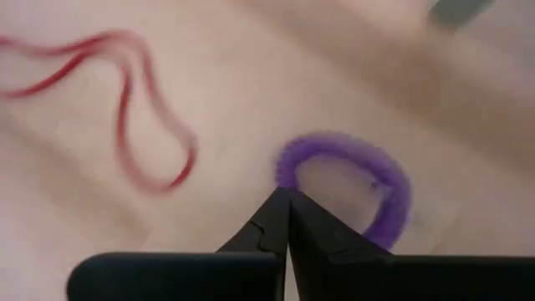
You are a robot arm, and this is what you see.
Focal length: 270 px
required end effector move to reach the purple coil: 0.020 meters right / 0.016 meters up / 0.019 meters forward
